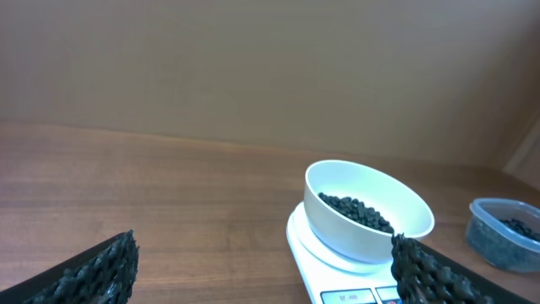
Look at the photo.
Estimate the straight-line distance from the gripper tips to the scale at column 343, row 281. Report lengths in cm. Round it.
27 cm
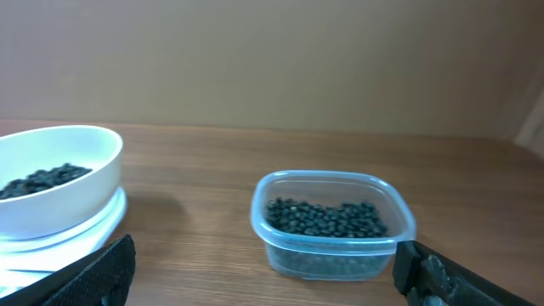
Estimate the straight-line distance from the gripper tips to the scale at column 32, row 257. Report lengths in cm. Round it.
31 cm
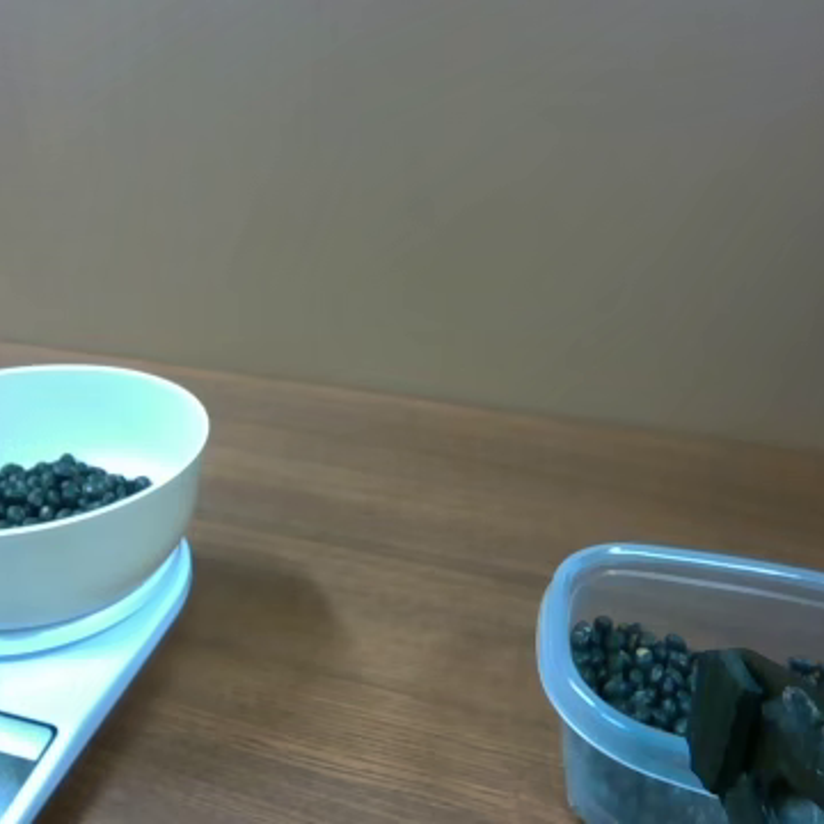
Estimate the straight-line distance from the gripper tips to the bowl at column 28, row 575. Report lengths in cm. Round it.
23 cm
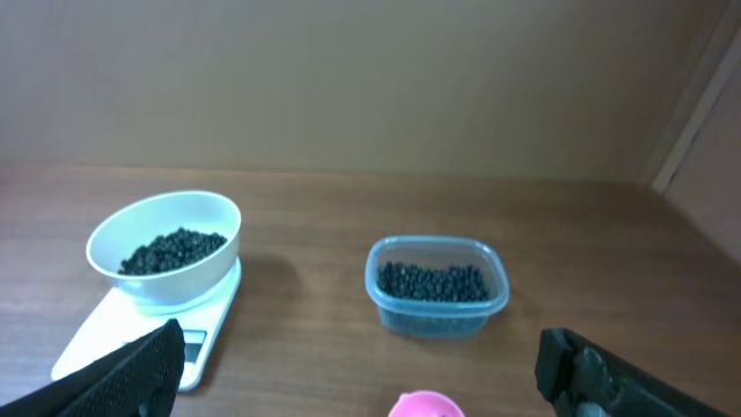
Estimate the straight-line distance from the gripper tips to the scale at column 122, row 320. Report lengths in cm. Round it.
45 cm
